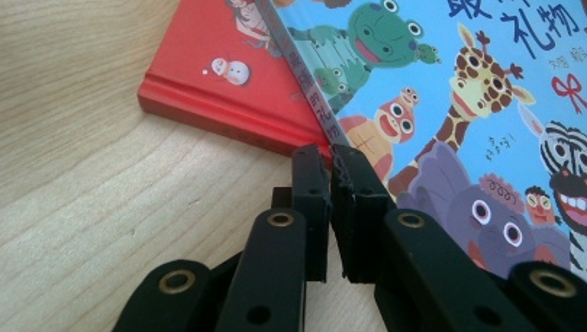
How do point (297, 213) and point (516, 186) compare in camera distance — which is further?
point (516, 186)

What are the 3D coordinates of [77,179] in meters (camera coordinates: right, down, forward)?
(-0.066, 0.004, 0.096)

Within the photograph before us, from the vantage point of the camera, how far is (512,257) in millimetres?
114

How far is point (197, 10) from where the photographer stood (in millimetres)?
115

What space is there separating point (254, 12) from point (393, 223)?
0.097m

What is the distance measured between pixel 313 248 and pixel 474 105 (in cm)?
10.2

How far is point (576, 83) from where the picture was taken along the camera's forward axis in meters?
0.162

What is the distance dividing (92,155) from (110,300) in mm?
45

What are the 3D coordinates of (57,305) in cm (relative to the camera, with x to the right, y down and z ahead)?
(-6.5, 3.8, 8.6)

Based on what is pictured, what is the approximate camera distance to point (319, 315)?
10.6 centimetres

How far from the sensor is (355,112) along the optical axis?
0.363 feet

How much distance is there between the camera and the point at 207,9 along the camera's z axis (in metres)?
0.116

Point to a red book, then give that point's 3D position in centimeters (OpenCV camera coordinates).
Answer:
(226, 64), at (-2.4, -3.6, 11.1)

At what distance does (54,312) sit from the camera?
0.085 metres

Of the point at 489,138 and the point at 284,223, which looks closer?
the point at 284,223

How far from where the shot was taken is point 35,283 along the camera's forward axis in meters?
0.086

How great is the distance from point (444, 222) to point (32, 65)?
147mm
